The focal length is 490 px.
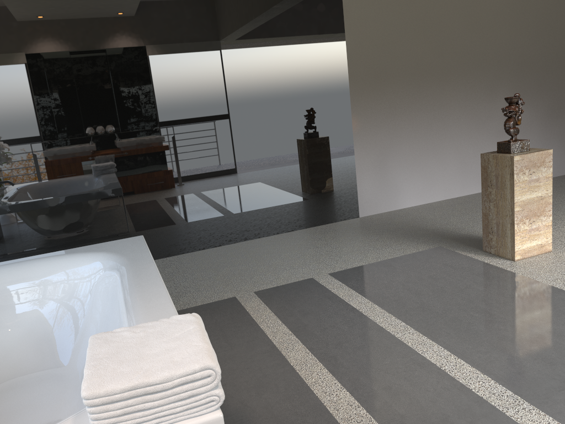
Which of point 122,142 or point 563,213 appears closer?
point 122,142

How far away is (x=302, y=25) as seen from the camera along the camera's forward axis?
14.1ft

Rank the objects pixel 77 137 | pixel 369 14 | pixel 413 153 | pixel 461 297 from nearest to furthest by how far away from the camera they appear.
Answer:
pixel 461 297 < pixel 77 137 < pixel 369 14 < pixel 413 153

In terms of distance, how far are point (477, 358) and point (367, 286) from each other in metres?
0.99

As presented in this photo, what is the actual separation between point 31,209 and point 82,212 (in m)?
0.36

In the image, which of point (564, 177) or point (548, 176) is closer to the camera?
point (548, 176)

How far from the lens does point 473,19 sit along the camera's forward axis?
16.1 ft

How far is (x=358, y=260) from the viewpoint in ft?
11.7

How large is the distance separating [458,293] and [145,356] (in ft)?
6.99

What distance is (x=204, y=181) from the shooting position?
4.20m

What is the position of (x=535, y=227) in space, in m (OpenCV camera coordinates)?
(1.67, 0.14, 3.23)

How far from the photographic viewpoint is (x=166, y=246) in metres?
4.17

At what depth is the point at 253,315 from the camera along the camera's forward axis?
284 centimetres

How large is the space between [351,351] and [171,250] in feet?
7.48

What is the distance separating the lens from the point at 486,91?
16.8 feet

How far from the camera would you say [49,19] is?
3593mm

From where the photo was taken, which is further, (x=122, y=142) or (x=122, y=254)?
(x=122, y=142)

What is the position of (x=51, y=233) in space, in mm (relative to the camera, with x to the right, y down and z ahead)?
(-1807, 204, 3828)

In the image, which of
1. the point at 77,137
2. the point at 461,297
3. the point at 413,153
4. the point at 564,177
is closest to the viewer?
the point at 461,297

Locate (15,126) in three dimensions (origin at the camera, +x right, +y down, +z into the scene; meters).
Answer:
(-1.98, -0.60, 3.62)

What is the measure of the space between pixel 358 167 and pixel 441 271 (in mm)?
1742

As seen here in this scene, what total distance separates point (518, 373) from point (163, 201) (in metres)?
2.96

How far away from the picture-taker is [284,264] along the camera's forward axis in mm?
3674
